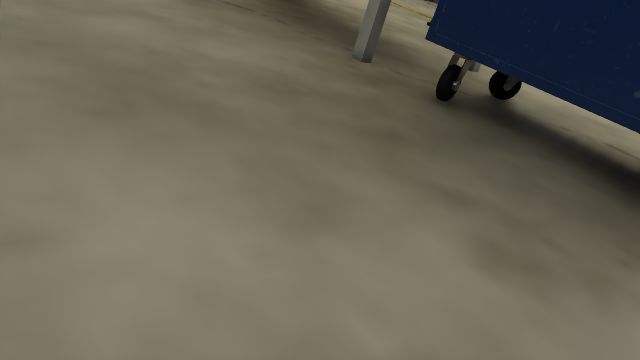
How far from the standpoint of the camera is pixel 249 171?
0.58m

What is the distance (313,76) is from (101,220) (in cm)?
69.5

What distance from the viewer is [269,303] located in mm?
395

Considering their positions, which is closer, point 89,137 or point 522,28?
point 89,137

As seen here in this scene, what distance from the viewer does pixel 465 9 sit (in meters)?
1.04

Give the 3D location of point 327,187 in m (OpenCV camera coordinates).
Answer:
(0.009, 0.009, 0.605)

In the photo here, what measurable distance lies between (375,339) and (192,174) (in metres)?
0.28

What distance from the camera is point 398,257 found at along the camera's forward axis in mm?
509

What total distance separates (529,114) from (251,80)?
2.681 feet

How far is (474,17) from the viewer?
1024 millimetres

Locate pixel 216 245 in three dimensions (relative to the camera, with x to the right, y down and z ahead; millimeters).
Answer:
(-95, 60, 442)

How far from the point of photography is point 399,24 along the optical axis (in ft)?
7.51

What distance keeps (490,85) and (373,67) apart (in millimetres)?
348

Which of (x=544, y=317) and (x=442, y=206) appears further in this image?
(x=442, y=206)

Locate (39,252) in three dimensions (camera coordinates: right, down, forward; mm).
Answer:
(-217, 56, 374)

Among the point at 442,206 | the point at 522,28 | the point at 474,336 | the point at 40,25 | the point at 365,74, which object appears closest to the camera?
the point at 474,336

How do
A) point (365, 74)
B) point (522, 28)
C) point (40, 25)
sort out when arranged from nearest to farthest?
point (40, 25)
point (522, 28)
point (365, 74)

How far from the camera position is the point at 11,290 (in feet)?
1.10

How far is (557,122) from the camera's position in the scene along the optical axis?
52.45 inches

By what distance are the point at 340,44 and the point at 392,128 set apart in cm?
65.0

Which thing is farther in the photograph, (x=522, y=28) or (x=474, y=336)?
(x=522, y=28)

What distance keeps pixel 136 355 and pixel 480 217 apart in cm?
48.0

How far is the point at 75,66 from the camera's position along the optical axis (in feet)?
2.37
